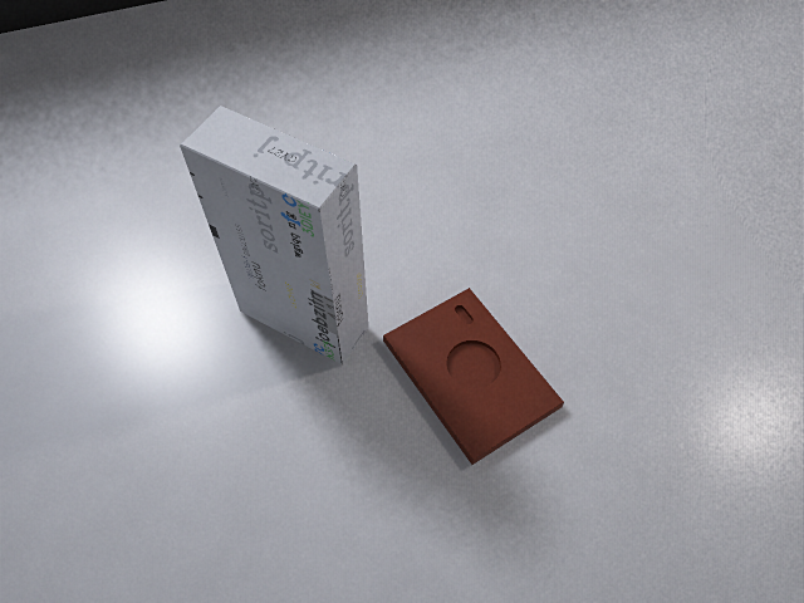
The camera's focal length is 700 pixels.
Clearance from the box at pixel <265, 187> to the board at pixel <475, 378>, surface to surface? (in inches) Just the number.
0.6

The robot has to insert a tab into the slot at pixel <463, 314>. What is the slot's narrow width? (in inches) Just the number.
0.3

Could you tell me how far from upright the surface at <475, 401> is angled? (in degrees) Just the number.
90

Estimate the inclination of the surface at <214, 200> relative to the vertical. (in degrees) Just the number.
0

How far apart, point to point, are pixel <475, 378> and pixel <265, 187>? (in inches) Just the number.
8.1

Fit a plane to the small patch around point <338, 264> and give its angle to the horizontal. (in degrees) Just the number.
90

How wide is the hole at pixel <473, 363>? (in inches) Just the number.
1.5

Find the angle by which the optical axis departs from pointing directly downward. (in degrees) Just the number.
32

